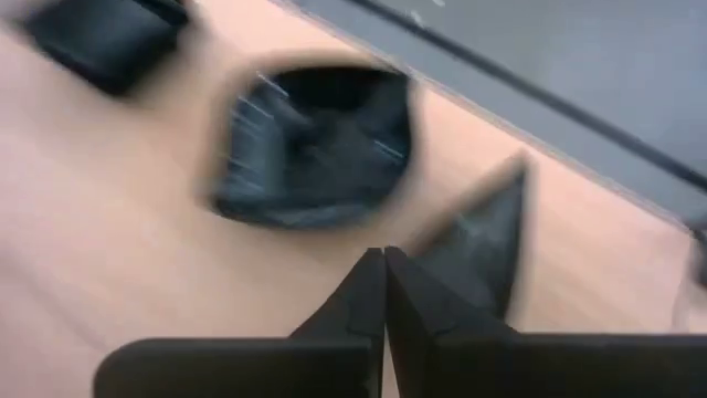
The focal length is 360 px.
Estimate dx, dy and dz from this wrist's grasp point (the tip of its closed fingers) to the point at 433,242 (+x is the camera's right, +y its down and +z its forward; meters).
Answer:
(0.029, 0.001, 0.064)

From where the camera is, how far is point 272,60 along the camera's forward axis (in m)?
0.211

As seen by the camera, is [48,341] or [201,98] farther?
[201,98]

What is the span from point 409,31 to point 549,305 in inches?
49.70

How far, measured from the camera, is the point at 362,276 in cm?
8.2

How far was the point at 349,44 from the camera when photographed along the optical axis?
0.724ft

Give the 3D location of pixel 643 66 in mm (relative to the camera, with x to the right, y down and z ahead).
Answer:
(1050, -487, 1278)

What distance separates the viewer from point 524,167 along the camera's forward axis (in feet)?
0.650

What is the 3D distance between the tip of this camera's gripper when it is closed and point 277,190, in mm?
68

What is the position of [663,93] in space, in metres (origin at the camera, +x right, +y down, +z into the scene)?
(1.085, -0.379, 1.237)

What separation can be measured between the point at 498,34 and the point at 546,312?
1.365m

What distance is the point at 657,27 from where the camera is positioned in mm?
1373

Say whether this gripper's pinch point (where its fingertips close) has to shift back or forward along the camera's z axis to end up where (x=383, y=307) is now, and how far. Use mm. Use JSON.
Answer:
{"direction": "back", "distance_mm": 40}

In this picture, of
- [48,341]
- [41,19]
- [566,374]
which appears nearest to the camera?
[566,374]

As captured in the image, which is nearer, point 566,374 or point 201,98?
point 566,374

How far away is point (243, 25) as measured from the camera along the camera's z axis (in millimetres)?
219

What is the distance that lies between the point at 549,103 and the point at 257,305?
130.4 cm

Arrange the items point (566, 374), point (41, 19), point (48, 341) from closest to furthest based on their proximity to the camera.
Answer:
point (566, 374)
point (48, 341)
point (41, 19)

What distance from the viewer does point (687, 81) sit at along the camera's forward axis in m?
1.273

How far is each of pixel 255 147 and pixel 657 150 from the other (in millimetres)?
1425

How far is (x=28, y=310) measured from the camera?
15.2 centimetres

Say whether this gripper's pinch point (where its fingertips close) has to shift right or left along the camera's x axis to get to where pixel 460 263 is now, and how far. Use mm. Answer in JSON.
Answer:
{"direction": "right", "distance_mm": 39}

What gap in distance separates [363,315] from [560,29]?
5.304 feet

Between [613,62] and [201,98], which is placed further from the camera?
[613,62]

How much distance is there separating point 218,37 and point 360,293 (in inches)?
7.91

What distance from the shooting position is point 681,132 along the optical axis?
1.171 meters

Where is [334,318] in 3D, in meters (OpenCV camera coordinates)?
(-0.003, 0.020, 0.063)
